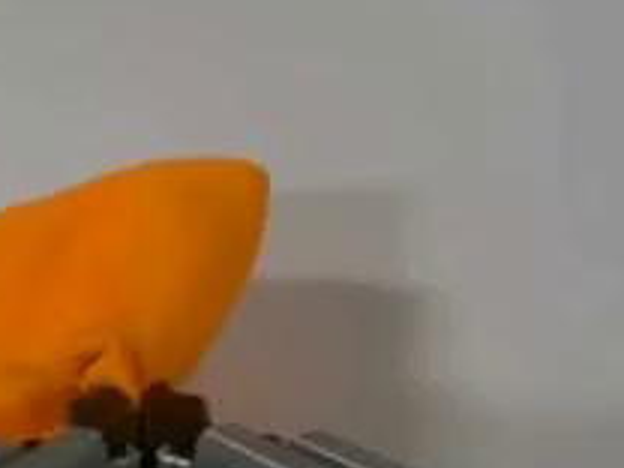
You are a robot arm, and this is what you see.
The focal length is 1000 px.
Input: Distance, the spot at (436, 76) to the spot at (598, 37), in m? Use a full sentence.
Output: A straight line from the spot at (436, 76) to the spot at (598, 37) would be 0.055 m long.
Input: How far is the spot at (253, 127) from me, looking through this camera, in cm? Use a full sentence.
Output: Measured from the camera, the spot at (253, 127) is 36.4 cm away.
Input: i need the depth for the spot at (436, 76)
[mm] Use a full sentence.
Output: The z-distance from the camera to the spot at (436, 76) is 365 mm.
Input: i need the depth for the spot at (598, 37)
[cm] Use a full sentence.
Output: The camera sees the spot at (598, 37) at a depth of 36.5 cm.
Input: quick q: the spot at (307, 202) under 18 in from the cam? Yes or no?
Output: Yes
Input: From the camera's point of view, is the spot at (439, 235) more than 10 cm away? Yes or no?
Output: Yes
